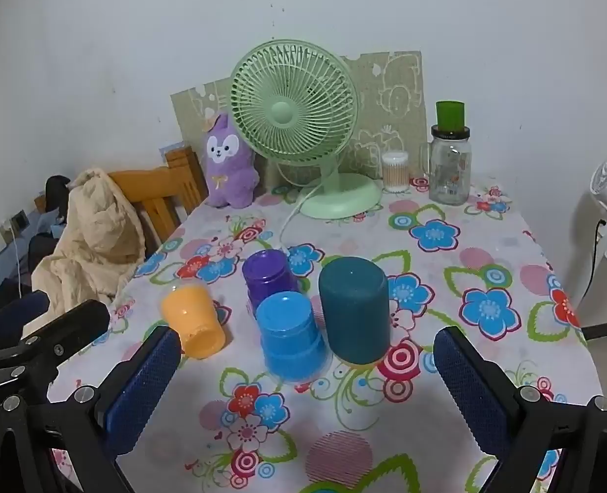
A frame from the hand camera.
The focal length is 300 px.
What's the 3D distance the point at [373, 469] to the point at [322, 92], in inches? Round it. -> Roughly 18 inches
If you measured straight from the point at [293, 73] to the point at [450, 53] with a ruler, what would you get, in inches? Round it. -> Roughly 14 inches
What is the Euclidean distance between the point at [540, 351] and the point at [163, 77], in inches? Round it. -> Roughly 36 inches
Find the depth of the point at [163, 77]. Use inches. Round it. -> Roughly 25 inches
Looking at this photo, is the point at [450, 53] or the point at [373, 469] farther from where the picture was taken? -> The point at [450, 53]
